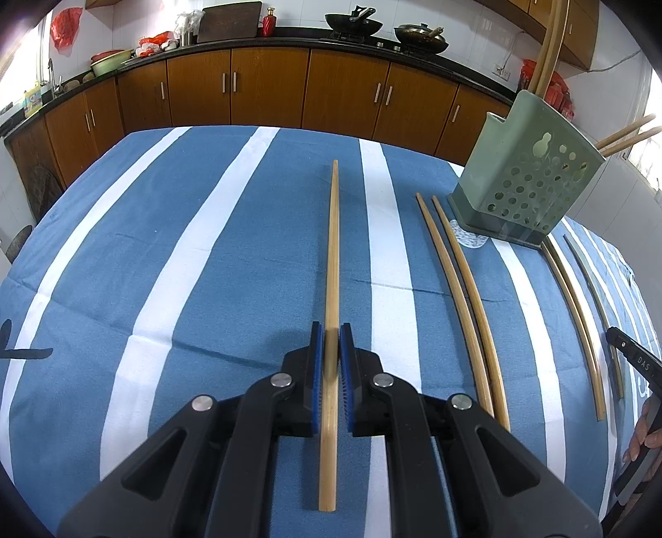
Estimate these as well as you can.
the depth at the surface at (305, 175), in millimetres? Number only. 224
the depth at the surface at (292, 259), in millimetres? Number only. 160
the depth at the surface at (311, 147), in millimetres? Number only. 262
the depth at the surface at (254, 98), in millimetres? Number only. 1022
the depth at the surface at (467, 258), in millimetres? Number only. 188
